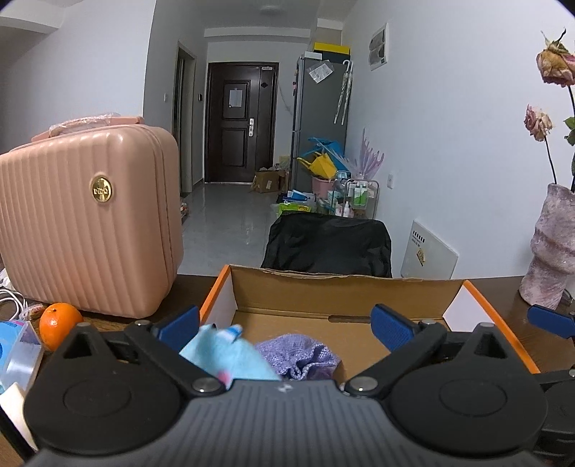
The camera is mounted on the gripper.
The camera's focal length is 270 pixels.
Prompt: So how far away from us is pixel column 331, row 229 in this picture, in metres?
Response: 1.074

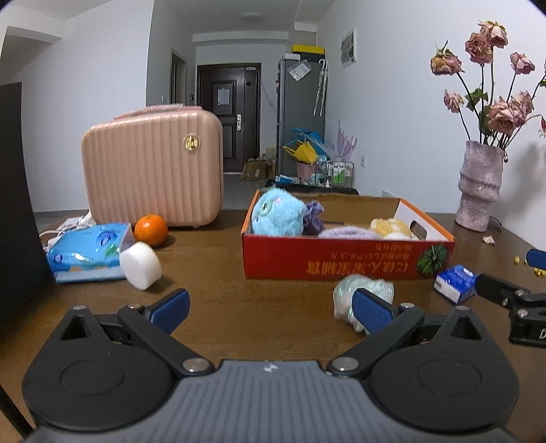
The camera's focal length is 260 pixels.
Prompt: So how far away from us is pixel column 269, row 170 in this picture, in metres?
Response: 4.203

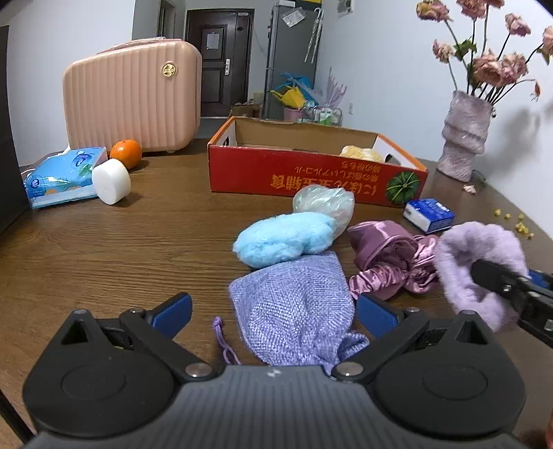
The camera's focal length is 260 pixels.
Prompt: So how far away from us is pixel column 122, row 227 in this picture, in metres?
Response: 0.275

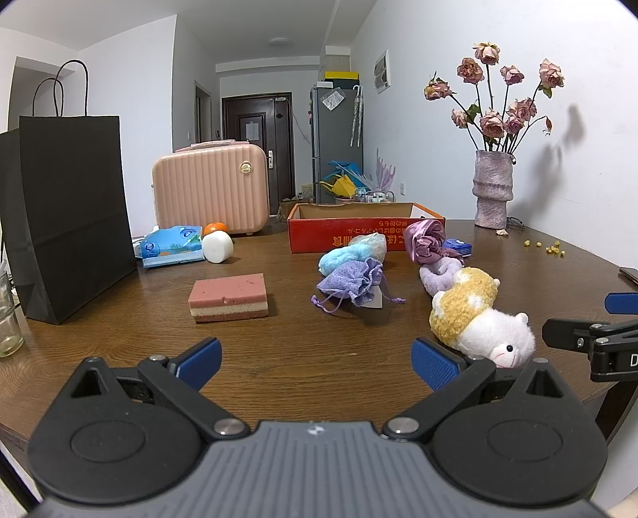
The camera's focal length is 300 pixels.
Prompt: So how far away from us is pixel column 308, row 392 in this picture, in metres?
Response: 0.242

